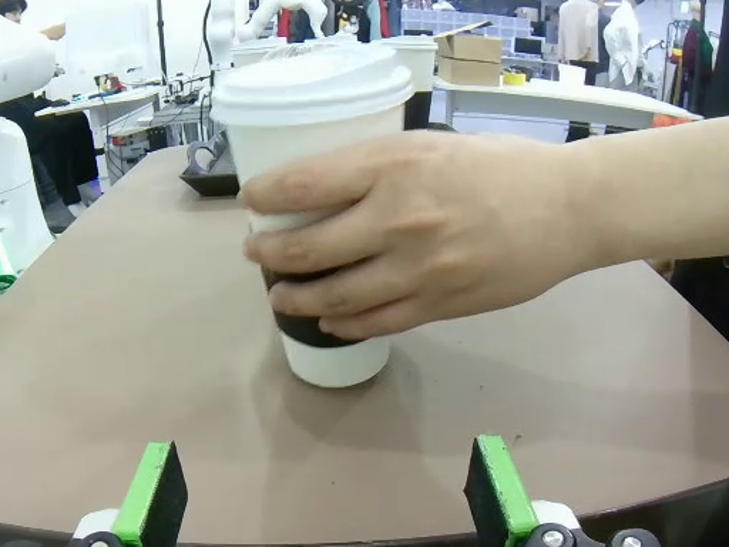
The distance from the camera to the spot at (622, 61) comes out to 11.8 ft.
The distance from the camera to the held cup near (316, 91) comes out to 0.7 ft.
The distance from the camera to the spot at (160, 99) comes out to 7.8 ft.
The distance from the camera to the spot at (34, 12) comes out to 7.5 ft.
The distance from the camera to the spot at (201, 422) comes out to 0.8 ft.
The distance from the camera to the spot at (178, 130) comes out to 7.7 ft.
The estimated depth of the spot at (496, 449) from the camera is 0.4 ft.
The spot at (143, 405) appears at a camera distance of 0.9 ft.
